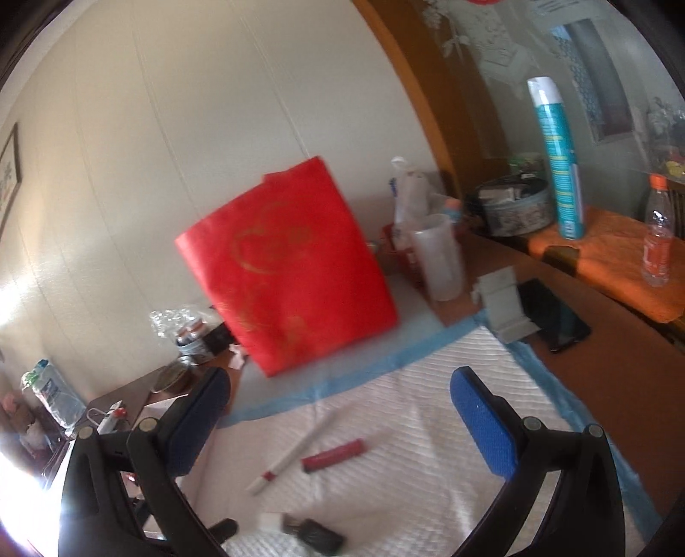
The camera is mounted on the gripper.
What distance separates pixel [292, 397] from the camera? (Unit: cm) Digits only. 38.9
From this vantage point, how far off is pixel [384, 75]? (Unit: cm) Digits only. 63.8
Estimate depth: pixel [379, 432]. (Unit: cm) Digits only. 27.4
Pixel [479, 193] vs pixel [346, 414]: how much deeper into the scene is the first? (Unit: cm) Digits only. 27.7
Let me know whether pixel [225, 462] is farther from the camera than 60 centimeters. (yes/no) No
